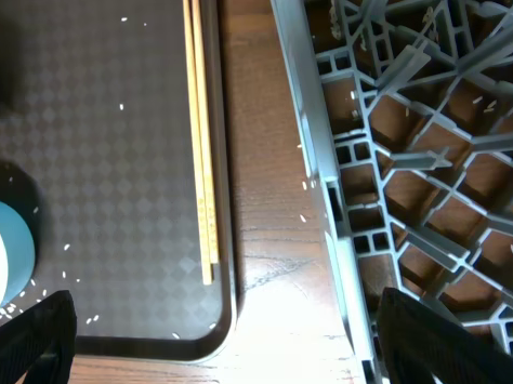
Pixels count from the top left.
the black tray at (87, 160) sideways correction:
left by 13 cm
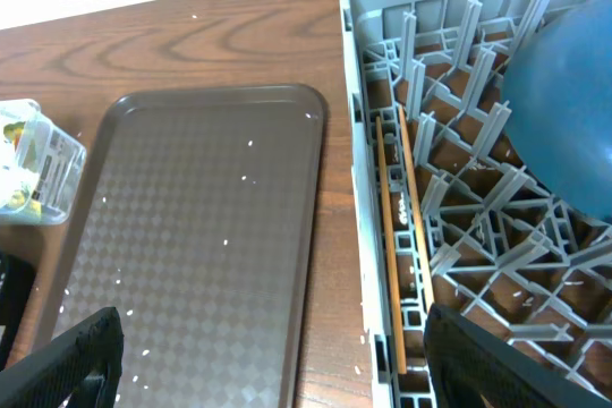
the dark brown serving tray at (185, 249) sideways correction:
left by 10 cm
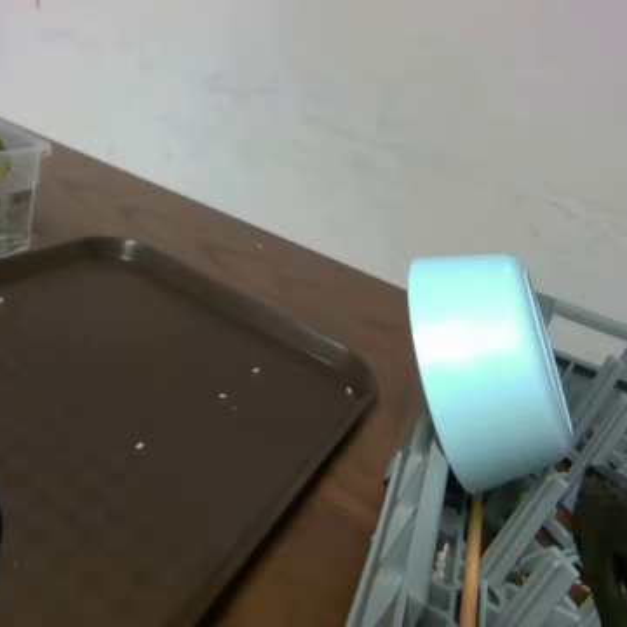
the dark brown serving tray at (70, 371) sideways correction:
left by 15 cm
